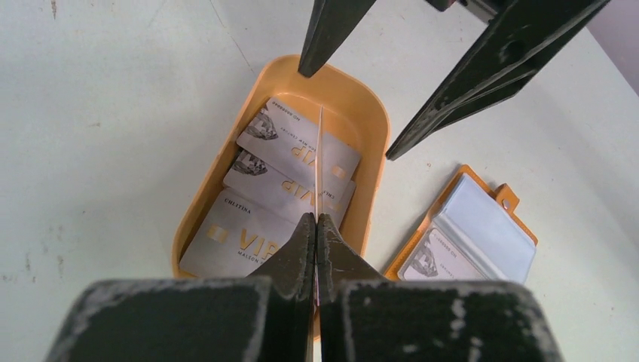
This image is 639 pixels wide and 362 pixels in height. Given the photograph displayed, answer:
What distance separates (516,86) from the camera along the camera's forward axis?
16.7 centimetres

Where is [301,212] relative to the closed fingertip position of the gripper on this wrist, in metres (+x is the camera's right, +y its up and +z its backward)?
(-0.012, -0.003, -0.073)

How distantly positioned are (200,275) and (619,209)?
0.479m

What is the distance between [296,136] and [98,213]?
0.137 metres

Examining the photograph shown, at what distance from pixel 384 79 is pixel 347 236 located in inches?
7.17

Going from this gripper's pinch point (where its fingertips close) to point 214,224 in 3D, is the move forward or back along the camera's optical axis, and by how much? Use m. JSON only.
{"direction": "forward", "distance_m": 0.047}

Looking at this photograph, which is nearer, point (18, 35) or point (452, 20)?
point (18, 35)

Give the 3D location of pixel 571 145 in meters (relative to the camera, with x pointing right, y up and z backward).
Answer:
(0.319, 0.047, -0.409)

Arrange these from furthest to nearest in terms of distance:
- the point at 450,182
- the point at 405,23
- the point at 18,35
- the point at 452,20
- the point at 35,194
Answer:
the point at 452,20, the point at 405,23, the point at 450,182, the point at 18,35, the point at 35,194

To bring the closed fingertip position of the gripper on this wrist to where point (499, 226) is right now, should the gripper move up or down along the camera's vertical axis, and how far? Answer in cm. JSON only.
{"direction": "down", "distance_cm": 2.1}

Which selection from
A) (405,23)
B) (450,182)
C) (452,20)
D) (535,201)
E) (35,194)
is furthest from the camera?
(452,20)

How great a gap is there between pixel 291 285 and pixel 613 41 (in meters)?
0.810

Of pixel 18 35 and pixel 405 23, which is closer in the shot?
pixel 18 35

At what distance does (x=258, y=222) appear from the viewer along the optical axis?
0.678 ft

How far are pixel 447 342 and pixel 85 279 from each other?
0.204m

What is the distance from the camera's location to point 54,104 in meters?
0.202

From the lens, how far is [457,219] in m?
0.270

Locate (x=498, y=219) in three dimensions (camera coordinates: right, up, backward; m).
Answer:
(0.157, -0.033, -0.285)

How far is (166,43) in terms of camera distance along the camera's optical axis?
0.249 metres

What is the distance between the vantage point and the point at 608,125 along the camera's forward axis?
1.528 ft

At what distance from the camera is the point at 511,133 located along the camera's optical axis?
0.369 metres

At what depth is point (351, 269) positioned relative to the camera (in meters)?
0.083

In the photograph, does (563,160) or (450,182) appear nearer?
(450,182)

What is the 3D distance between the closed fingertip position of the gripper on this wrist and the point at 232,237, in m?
0.073

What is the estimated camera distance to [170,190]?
208mm

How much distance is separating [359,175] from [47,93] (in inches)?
8.46

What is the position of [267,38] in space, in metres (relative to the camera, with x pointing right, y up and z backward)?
(-0.048, 0.128, -0.289)
